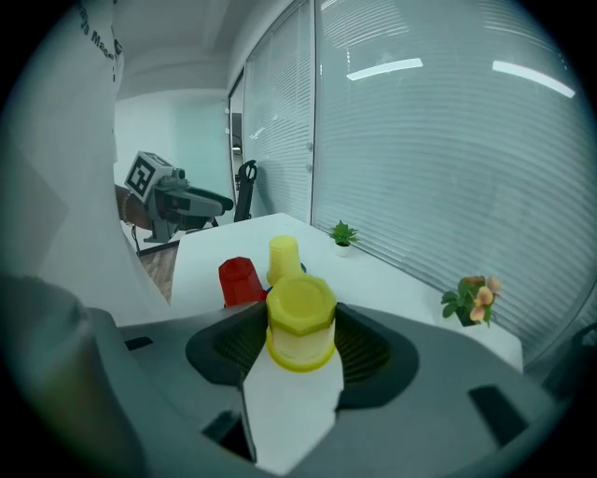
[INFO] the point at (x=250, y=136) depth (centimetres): 109
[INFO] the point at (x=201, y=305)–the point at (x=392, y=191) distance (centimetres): 59
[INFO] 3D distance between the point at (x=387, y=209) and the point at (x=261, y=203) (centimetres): 105
